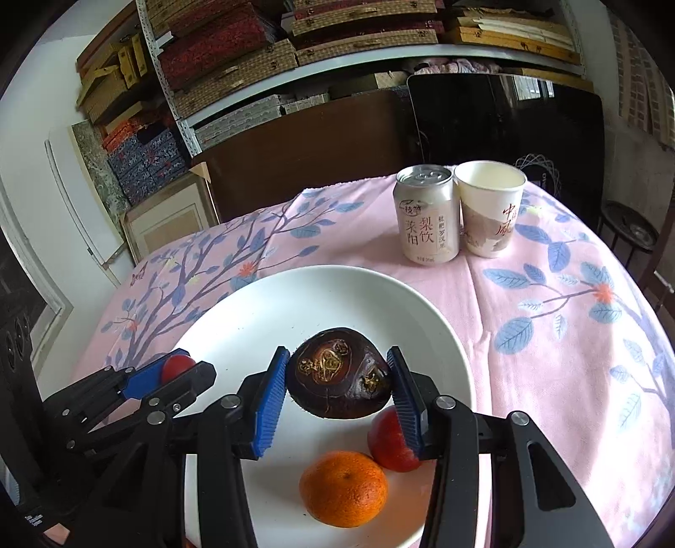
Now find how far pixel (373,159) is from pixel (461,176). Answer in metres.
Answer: About 0.785 metres.
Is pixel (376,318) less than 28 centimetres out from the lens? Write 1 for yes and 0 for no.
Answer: 1
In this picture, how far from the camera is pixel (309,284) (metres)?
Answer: About 0.246 metres.
